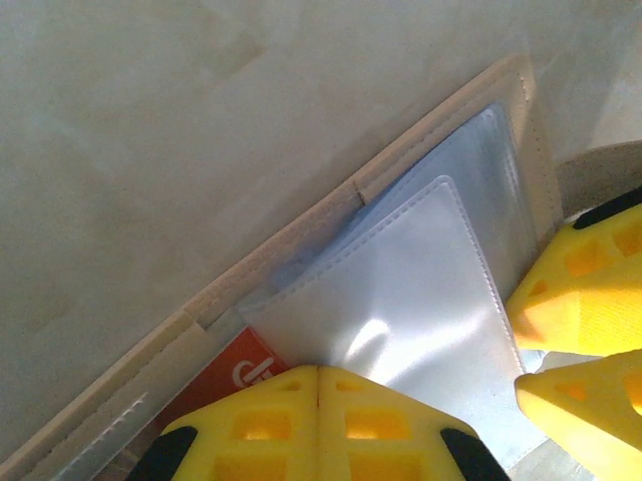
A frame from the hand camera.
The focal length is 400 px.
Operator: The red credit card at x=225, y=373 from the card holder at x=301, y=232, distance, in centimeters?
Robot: It comes to 3.4 centimeters.
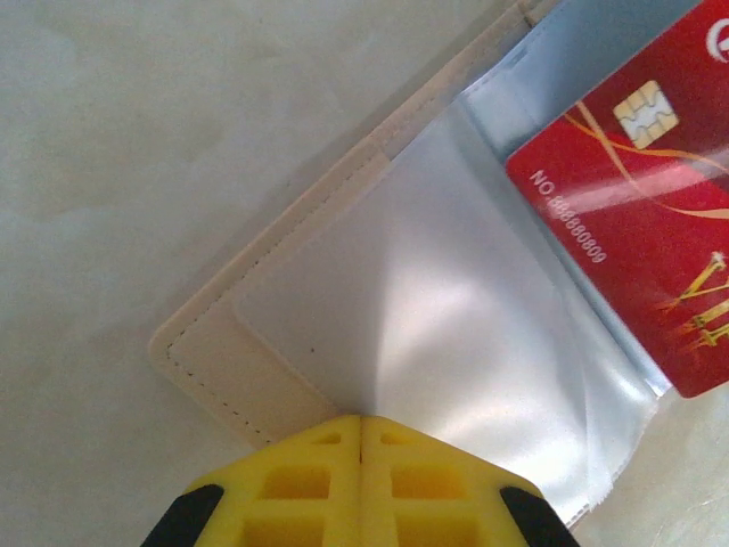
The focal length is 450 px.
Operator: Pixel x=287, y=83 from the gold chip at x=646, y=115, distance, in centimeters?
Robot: It comes to 6.9 centimeters.
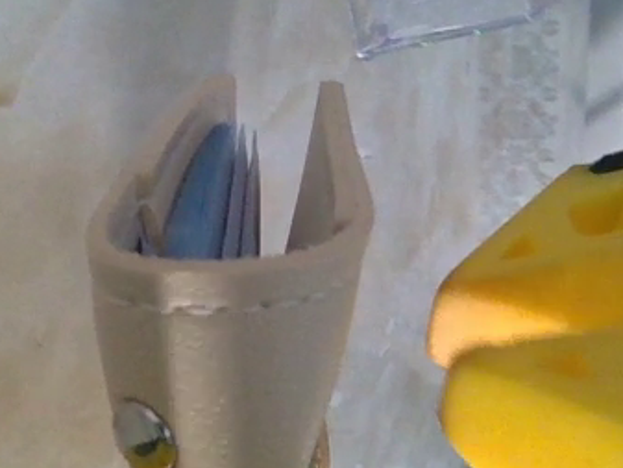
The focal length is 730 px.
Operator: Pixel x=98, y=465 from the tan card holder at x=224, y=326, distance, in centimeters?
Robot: It comes to 9.8 centimeters.
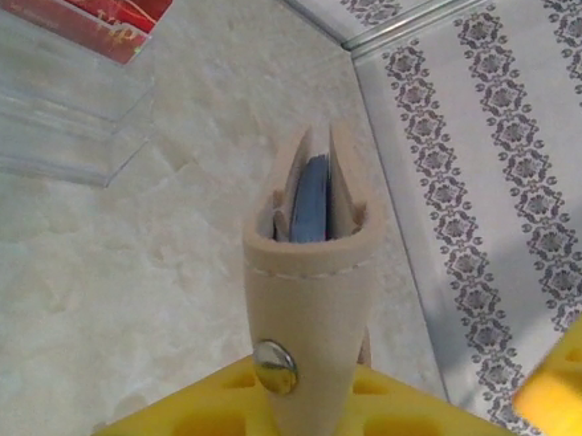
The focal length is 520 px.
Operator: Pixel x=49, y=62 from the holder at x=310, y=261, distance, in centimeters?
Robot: It comes to 32.6 centimeters.
